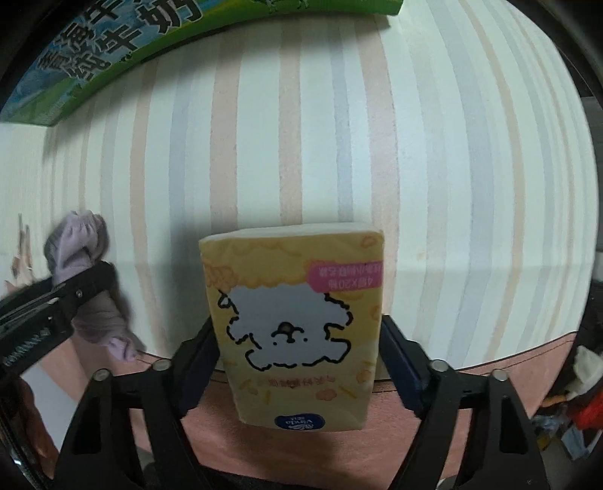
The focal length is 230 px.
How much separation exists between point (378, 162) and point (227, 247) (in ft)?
0.252

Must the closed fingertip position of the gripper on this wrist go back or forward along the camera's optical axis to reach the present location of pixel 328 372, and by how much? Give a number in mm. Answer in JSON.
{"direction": "back", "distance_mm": 40}

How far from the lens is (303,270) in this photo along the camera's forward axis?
0.270 feet

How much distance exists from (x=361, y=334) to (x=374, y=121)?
0.096 m

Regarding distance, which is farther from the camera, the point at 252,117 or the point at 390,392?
the point at 390,392

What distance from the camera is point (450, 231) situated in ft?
0.331

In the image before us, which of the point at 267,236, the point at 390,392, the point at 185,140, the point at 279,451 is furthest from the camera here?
the point at 279,451

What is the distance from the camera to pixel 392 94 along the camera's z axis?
90mm

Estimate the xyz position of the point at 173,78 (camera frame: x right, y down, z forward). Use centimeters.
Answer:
(-7.8, -10.8, 9.5)

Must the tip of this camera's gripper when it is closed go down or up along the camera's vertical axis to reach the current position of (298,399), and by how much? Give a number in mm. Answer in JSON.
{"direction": "down", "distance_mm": 31}

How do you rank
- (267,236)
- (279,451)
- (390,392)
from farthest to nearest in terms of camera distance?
(279,451) > (390,392) > (267,236)

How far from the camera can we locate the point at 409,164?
9.7 centimetres

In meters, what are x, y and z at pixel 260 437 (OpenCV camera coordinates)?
(-0.034, 0.156, 0.152)

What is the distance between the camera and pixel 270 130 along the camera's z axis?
10.0 centimetres

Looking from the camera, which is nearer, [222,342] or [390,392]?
[222,342]

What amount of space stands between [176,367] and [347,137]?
12.4 centimetres

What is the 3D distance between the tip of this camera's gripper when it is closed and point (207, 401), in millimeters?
112

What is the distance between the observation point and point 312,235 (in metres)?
0.080

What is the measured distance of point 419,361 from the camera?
0.076 metres

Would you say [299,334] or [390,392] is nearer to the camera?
[299,334]

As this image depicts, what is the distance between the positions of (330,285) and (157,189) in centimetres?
10.9

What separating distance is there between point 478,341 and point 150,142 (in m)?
0.244

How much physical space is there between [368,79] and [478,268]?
118 millimetres

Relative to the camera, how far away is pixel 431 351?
0.116m

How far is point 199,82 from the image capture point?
0.312ft

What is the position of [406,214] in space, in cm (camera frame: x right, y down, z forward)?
(5.0, -1.9, 10.2)

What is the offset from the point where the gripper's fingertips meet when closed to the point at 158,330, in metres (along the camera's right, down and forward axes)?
(-0.102, 0.017, 0.006)
